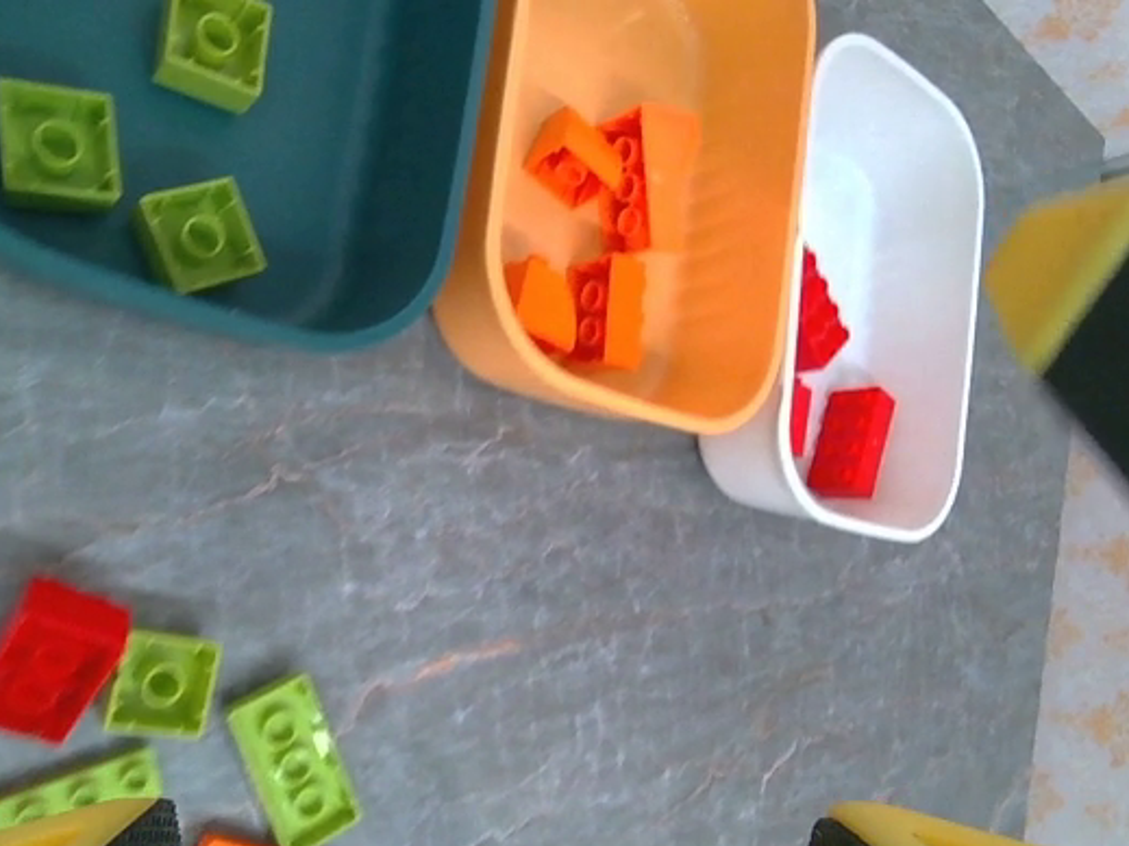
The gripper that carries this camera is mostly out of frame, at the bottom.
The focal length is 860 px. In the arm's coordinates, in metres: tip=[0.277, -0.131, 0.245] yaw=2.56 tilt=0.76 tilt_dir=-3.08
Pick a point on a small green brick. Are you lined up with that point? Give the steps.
Small green brick: at (216, 42)
Spot straight below the gripper: (98, 631)
Error right in the picture: about 0.045 m
Error up in the picture: about 0.195 m
Picture right, in the arm's axes = (cos(yaw), sin(yaw)) = (cos(2.56), sin(2.56)) = (-0.836, 0.549)
Picture up, in the arm's axes = (-sin(yaw), cos(yaw)) = (-0.549, -0.836)
Move = error right * picture right + error up * picture up = 0.045 * (-0.836, 0.549) + 0.195 * (-0.549, -0.836) = (-0.145, -0.138) m
Goal = tip + move = (0.277, -0.131) + (-0.145, -0.138) = (0.132, -0.269) m
Distance to move = sqrt((-0.145)^2 + (-0.138)^2) = 0.200 m
Lined up (within 0.02 m)? 0.200 >= 0.02, so no
